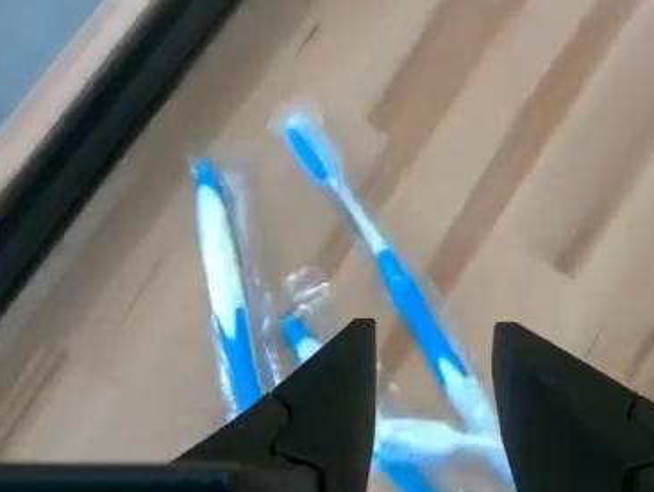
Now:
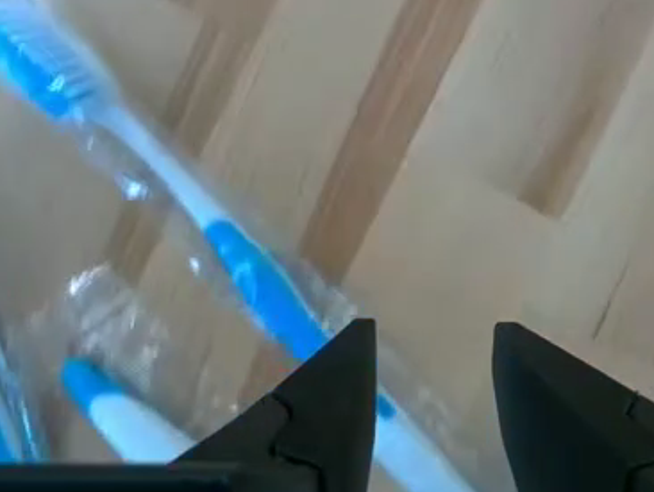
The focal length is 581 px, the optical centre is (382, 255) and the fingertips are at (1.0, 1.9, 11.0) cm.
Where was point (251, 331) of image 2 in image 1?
[392, 315]
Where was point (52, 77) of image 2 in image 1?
[317, 160]
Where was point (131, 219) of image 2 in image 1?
[335, 242]
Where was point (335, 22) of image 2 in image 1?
[460, 150]
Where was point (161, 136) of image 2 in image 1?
[359, 199]
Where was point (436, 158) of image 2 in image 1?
[509, 236]
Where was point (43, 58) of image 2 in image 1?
[316, 149]
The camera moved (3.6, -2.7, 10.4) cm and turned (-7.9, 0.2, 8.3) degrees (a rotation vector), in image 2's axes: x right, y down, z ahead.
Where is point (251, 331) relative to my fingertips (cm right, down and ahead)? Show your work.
In image 1: (392, 315)
Lens distortion: small
With the camera's turn undone = (392, 315) rotated by (7.9, -0.2, -8.3) degrees = (393, 233)
Parallax in x = 393 - 251 = 142 px
Pixels from centre = 393 - 382 = 11 px
Depth = (focal length * move right - pixels from centre * move ahead) / parallax = (581 * 3.6 - 11 * 10.4) / 142 = (2091.6 - 114.4) / 142 = 1977.2 / 142 = 13.9 cm
Right of the camera = (x - centre x) * depth / focal length = (251 - 382) * 13.9 / 581 = -3.1 cm
Down from the camera = (y - centre y) * depth / focal length = (331 - 255) * 13.9 / 581 = 1.8 cm
Offset = (right, down, depth) - fingertips = (-3.1, 1.8, 13.9) - (1.0, 1.9, 11.0) = (-4.1, -0.1, 2.9) cm
Between the fingers? no
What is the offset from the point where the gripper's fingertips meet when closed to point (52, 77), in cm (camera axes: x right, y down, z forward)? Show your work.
In image 1: (317, 160)
Lens distortion: small
With the camera's turn undone = (317, 160) rotated by (7.9, -0.2, -8.3) degrees = (293, 87)
Parallax in x = 293 - 52 = 241 px
Pixels from centre = 293 - 382 = -89 px
Depth = (focal length * move right - pixels from centre * move ahead) / parallax = (581 * 3.6 - (-89) * 10.4) / 241 = (2091.6 - (-925.6)) / 241 = 3017.2 / 241 = 12.5 cm
Right of the camera = (x - centre x) * depth / focal length = (52 - 382) * 12.5 / 581 = -7.1 cm
Down from the camera = (y - centre y) * depth / focal length = (77 - 255) * 12.5 / 581 = -3.8 cm
Offset = (right, down, depth) - fingertips = (-7.1, -3.8, 12.5) - (1.0, 1.9, 11.0) = (-8.1, -5.7, 1.5) cm
Between the fingers? no
